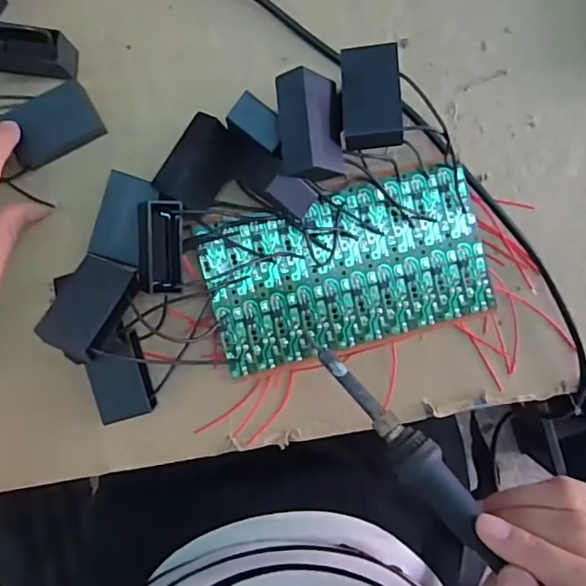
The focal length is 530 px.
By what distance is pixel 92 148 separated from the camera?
305 mm

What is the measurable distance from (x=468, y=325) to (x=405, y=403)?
0.061 metres

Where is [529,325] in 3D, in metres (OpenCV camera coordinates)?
(0.144, 0.020, 0.324)

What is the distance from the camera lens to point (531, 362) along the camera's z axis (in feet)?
1.071

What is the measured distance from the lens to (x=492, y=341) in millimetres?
326

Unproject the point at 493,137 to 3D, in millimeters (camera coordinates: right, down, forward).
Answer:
(120, -93, 317)

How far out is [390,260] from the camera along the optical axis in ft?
1.010

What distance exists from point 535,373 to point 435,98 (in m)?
0.177

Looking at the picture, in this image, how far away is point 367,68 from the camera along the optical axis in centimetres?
26.6

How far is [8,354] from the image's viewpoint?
31.4 cm

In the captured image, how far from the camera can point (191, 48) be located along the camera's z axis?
0.989 feet

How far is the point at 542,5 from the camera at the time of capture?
0.313 meters

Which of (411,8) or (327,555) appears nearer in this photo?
(411,8)

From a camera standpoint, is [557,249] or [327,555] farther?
[327,555]

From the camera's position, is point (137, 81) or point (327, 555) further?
point (327, 555)

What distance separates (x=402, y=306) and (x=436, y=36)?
15.9cm

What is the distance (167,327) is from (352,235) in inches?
4.84

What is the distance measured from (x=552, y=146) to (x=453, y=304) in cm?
11.4

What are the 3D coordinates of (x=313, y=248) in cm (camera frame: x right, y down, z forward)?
(1.2, -2.6, 30.6)

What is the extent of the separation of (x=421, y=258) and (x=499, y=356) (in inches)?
3.17

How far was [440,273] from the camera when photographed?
1.012 feet
